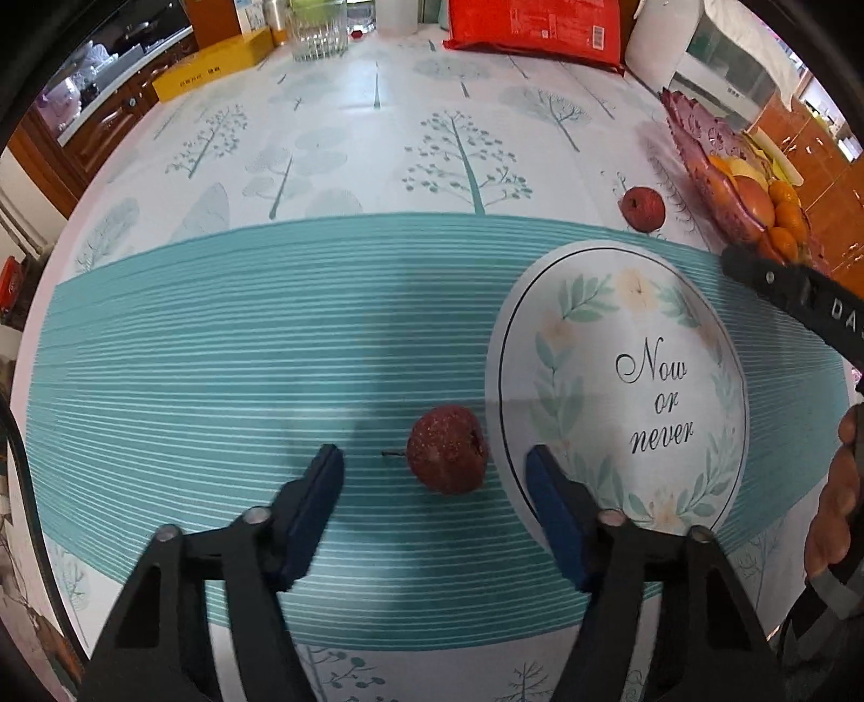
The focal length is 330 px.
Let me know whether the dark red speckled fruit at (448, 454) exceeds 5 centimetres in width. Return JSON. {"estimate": false}
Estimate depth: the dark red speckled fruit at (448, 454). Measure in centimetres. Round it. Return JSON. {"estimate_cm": 11}
